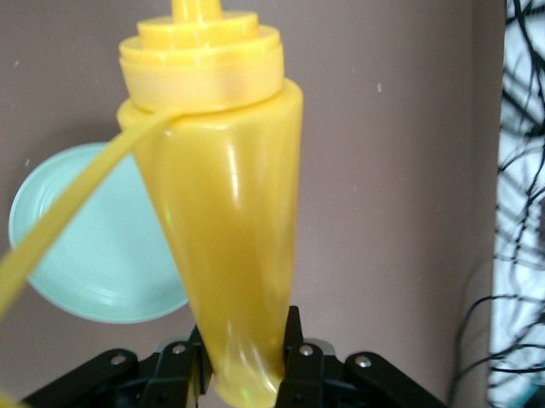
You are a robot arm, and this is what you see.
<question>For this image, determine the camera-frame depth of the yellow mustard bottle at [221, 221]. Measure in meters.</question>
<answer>0.081m, roughly.</answer>
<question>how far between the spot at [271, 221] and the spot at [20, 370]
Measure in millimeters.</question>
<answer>About 472mm, straight-line.</answer>
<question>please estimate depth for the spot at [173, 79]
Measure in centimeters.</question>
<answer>6.7cm, roughly.</answer>
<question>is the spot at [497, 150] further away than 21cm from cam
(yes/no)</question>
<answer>yes</answer>
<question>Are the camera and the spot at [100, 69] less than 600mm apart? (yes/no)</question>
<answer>yes</answer>
